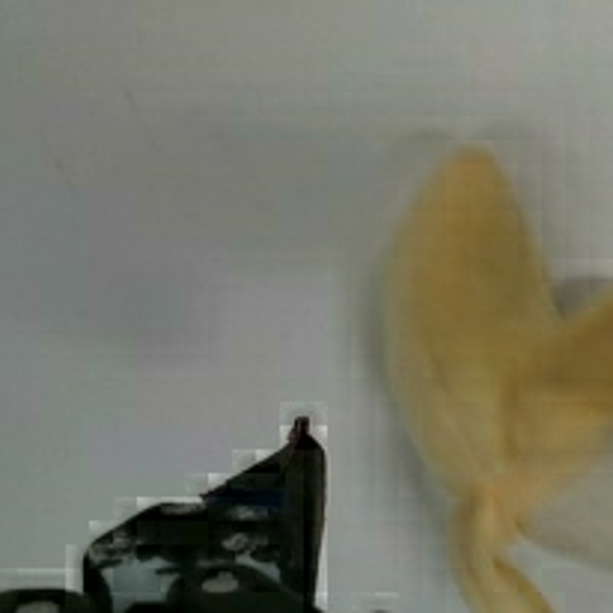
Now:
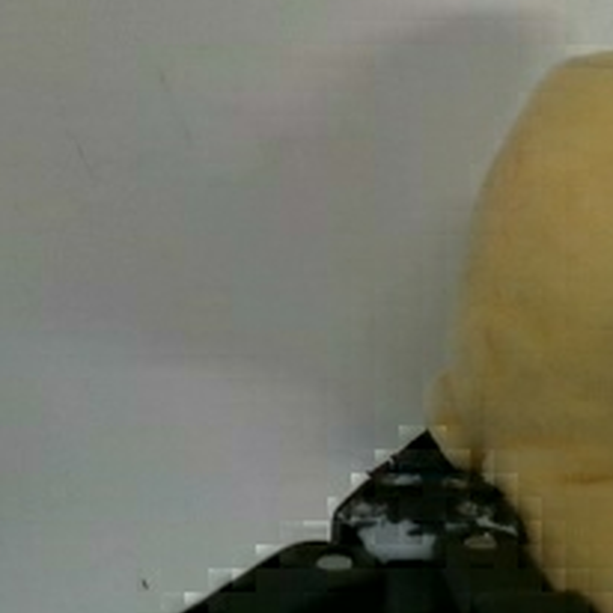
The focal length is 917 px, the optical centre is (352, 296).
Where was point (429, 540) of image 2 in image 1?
on the gripper
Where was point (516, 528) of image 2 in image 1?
on the gripper
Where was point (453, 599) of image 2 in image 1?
on the gripper
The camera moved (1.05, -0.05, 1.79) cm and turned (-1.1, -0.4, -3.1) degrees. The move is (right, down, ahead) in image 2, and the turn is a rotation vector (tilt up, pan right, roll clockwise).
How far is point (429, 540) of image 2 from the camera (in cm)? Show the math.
Same point in image 1: it moves with the camera, so can't triangulate
Depth by eye ≈ 11.6 cm
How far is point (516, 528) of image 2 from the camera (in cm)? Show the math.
Same point in image 1: it moves with the camera, so can't triangulate
Depth by eye ≈ 12.2 cm
